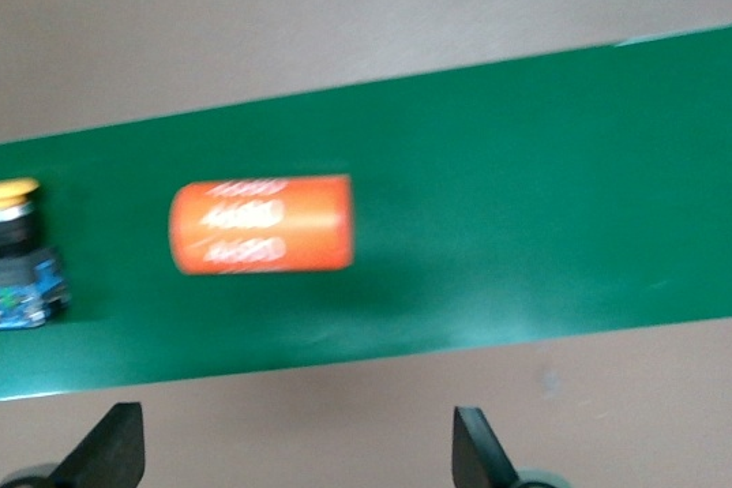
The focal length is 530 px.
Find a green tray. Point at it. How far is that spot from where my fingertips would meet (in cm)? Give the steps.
Where the fingertips would meet: at (302, 420), depth ≈ 16.4 cm
Green tray: at (569, 192), depth ≈ 27.2 cm
Forward = object depth − fingertip depth = 27.2 − 16.4 = 10.8 cm
Right of the fingertips ≈ 13.1 cm
Down from the fingertips ≈ -7.8 cm
Straight-line distance = √(forward² + right² + down²) = √(10.8² + 13.1² + (-7.8)²) = 18.7 cm
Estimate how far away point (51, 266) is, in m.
0.29
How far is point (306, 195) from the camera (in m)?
0.24
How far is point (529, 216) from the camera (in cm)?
27.5
